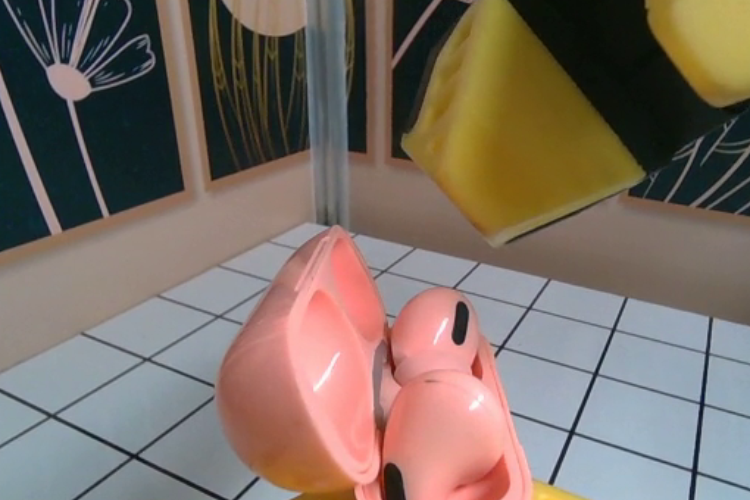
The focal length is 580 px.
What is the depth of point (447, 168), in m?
0.101
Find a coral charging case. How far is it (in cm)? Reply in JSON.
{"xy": [296, 386], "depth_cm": 5.9}
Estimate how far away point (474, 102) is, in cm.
10.9
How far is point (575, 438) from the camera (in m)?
0.496
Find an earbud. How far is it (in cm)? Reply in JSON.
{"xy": [443, 441], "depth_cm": 6.6}
